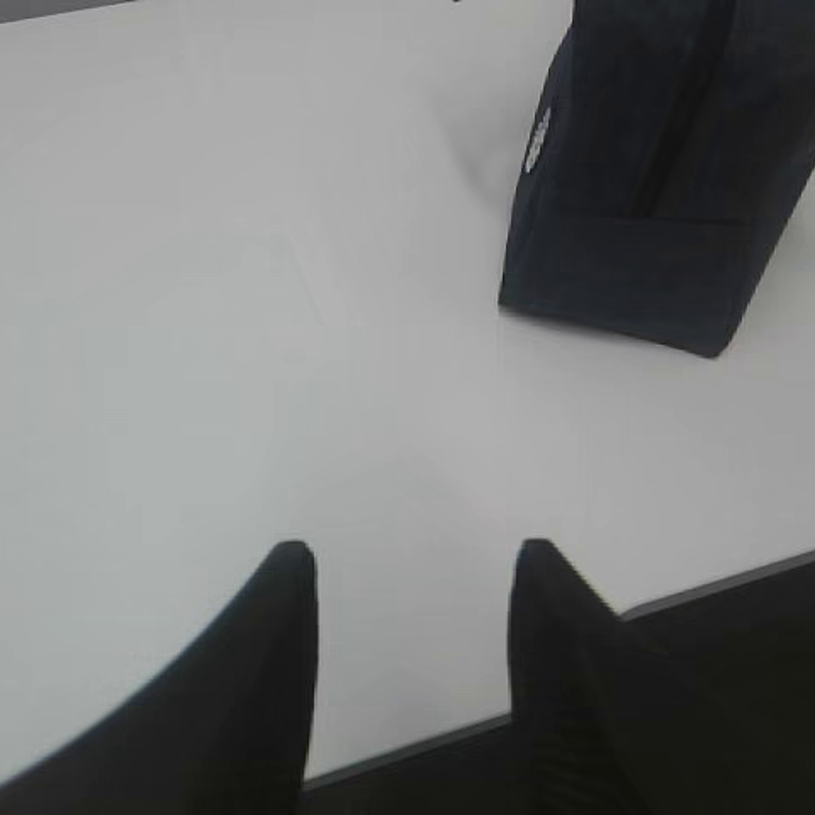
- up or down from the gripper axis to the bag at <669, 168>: up
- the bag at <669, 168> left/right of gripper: right
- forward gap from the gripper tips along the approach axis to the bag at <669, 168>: 0.251 m
